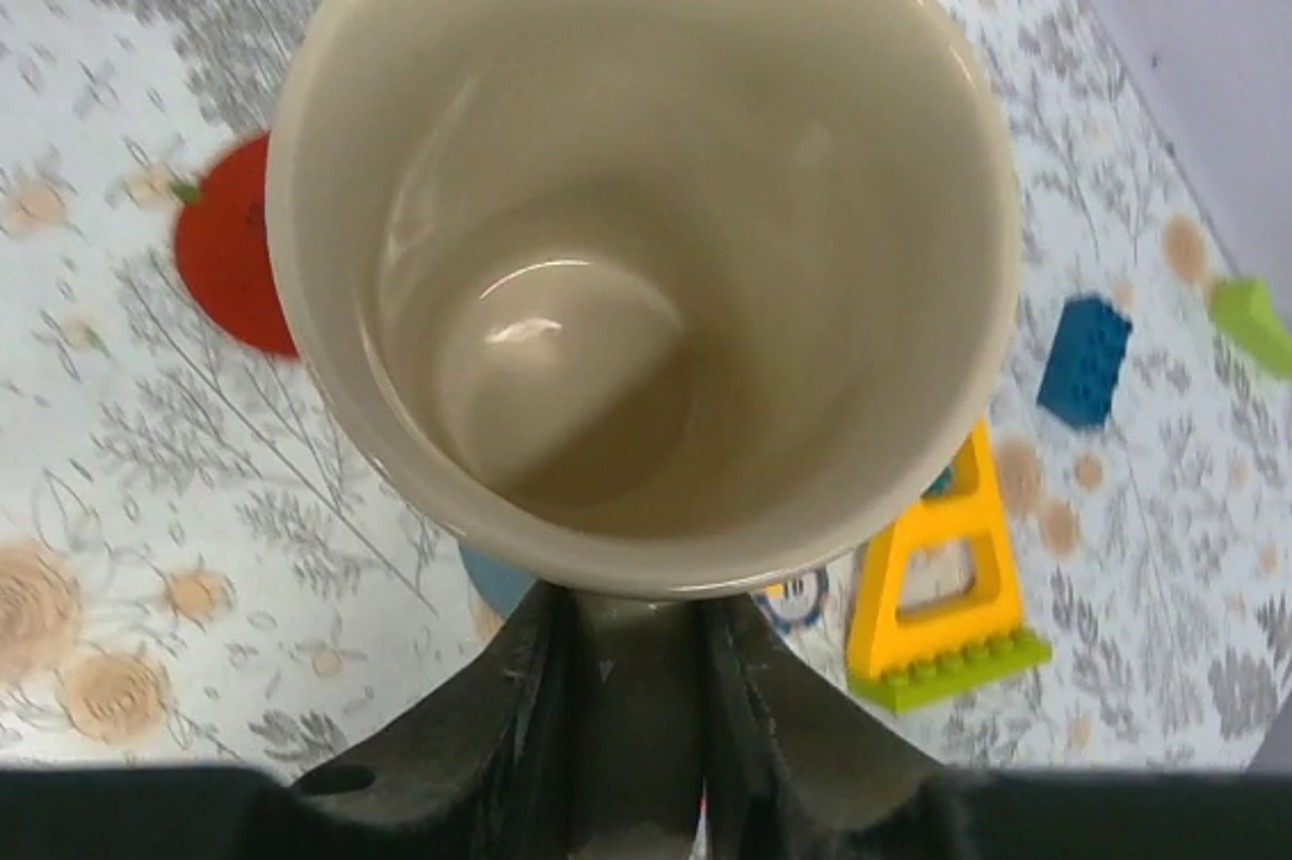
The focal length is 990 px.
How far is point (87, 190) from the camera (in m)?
0.314
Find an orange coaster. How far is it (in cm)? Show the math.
Position in the image: (220, 254)
Edge pixels: (217, 164), (239, 340)
Size in the image = √((239 − 217)² + (340 − 164)²) = 177 px
Real size ≈ 6.1 cm
Distance from the camera = focal length × real size / size in the image = 990 × 6.1 / 177 = 34.1 cm
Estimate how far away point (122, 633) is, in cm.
30.9
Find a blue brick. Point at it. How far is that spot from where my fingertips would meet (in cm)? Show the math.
Where the fingertips would meet: at (638, 591), depth ≈ 14.9 cm
Blue brick: at (1094, 331), depth ≈ 50.7 cm
Forward = object depth − fingertip depth = 50.7 − 14.9 = 35.8 cm
Right of the fingertips ≈ 23.3 cm
Down from the fingertips ≈ -8.9 cm
Total distance = √(forward² + right² + down²) = √(35.8² + 23.3² + (-8.9)²) = 43.6 cm
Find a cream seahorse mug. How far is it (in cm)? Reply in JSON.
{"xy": [644, 240], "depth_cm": 15.6}
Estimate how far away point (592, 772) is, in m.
0.122
